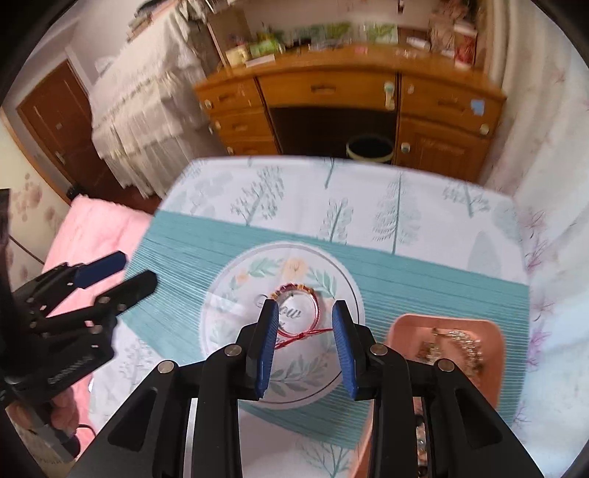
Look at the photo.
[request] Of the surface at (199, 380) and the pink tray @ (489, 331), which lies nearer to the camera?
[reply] The surface at (199, 380).
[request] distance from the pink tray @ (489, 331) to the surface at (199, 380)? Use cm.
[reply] 25.2cm.
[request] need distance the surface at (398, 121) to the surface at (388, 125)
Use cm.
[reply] 5.4cm.
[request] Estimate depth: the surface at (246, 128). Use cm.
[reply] 88.1cm.
